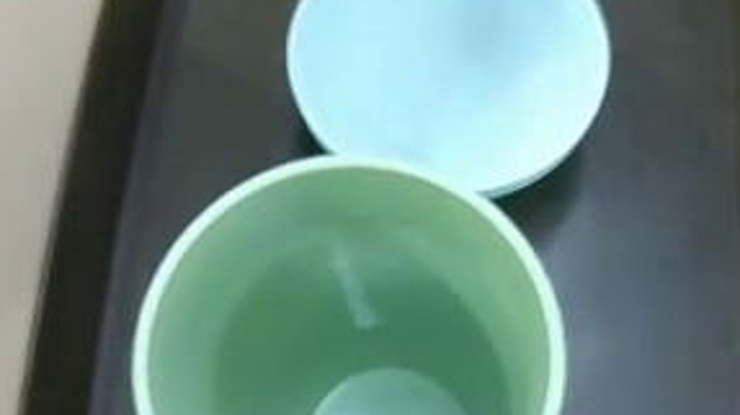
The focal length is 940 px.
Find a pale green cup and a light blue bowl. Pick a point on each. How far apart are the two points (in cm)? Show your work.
Pale green cup: pixel (351, 346), depth ≈ 31.1 cm
Light blue bowl: pixel (449, 55), depth ≈ 32.3 cm
Difference across the image ≈ 10.8 cm
Depth difference = 32.3 - 31.1 = 1.2 cm
Straight-line distance = sqrt(difference across the image^2 + depth difference^2) = sqrt(10.8^2 + 1.2^2) = 10.9 cm
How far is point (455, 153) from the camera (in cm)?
31.3
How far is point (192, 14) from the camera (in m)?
0.396
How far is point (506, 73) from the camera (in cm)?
32.0
